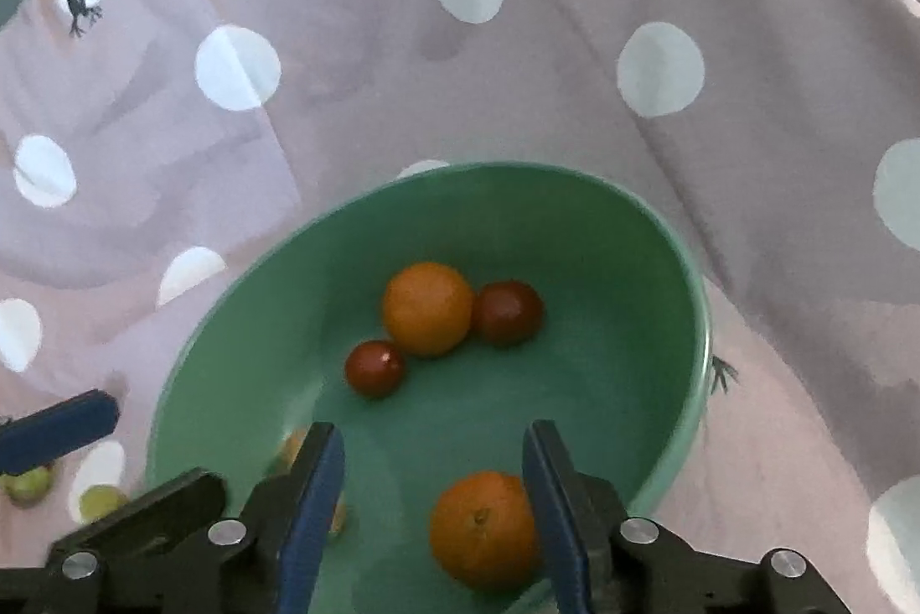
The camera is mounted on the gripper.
<question>Going by the image alone, is the large orange fruit at x=483, y=533 on the right or the left of the yellow-green fruit at x=28, y=488?
[a] left [b] right</question>
<answer>b</answer>
<question>If the yellow-green fruit at x=28, y=488 stays put, does the green bowl at x=618, y=360 need a nudge closer to the camera or farther from the camera to meet it?
[a] farther [b] closer</question>
<answer>a</answer>
<question>To reach the yellow-green fruit at x=28, y=488, does the green bowl at x=618, y=360 need to go left or right, judging by the image?
[a] left [b] right</question>
<answer>a</answer>
<question>Is the large orange fruit at x=483, y=533 supposed to come closer to the camera or go farther from the camera to get to the yellow-green fruit at x=28, y=488?
[a] farther [b] closer</question>
<answer>a</answer>
<question>The large orange fruit at x=483, y=533 is fixed in place. Closer to the camera or farther from it: which way does the brown round fruit at x=377, y=367 have to go to reach it?
[a] closer [b] farther</question>
<answer>a</answer>
<question>in the picture, is the large orange fruit at x=483, y=533 down or up relative to the brown round fruit at x=377, y=367?
[a] up [b] down</question>
<answer>b</answer>
<question>To be placed on the brown round fruit at x=377, y=367, does the yellow-green fruit at x=28, y=488 have to go down or up in the frame?
[a] up [b] down</question>
<answer>a</answer>
<question>To reach the brown round fruit at x=377, y=367, which way would the green bowl at x=618, y=360 need to slide across the image, right or left?
[a] left [b] right</question>
<answer>a</answer>
